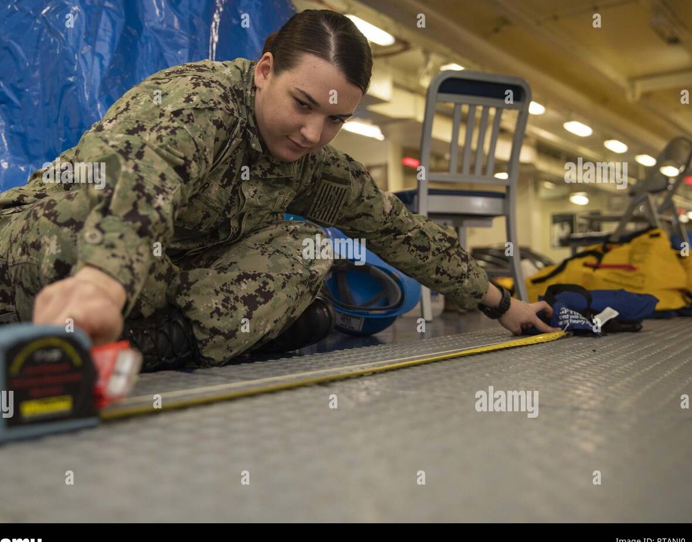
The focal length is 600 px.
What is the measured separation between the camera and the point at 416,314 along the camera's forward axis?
354cm

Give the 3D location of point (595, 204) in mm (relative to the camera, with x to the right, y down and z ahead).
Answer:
(6947, -1859, 16805)

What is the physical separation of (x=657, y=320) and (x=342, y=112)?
224 cm

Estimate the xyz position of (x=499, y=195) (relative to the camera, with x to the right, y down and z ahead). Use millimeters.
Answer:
(779, -381, 3058)

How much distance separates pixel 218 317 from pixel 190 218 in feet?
0.83

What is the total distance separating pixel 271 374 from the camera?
1.18 metres

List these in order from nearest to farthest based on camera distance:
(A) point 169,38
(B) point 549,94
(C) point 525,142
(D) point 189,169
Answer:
(D) point 189,169, (A) point 169,38, (B) point 549,94, (C) point 525,142

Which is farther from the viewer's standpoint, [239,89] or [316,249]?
[316,249]

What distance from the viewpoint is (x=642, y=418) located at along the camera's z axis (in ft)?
2.83

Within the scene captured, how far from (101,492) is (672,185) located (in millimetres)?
4878

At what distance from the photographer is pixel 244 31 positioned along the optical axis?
2725 mm

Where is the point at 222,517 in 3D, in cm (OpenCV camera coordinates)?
(-10, 21, 50)

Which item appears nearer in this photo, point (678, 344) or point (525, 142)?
point (678, 344)

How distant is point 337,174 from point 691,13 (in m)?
6.48

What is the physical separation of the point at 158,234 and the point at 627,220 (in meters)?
4.26

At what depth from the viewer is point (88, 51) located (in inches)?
86.3

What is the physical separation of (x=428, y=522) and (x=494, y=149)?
284 cm

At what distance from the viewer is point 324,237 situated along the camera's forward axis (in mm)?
1639

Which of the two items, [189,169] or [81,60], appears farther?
[81,60]

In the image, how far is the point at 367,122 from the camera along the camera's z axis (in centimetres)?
827

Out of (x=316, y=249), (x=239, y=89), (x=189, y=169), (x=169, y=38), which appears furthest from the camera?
(x=169, y=38)

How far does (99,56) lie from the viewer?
2213 millimetres

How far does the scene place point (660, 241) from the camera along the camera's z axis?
317 centimetres
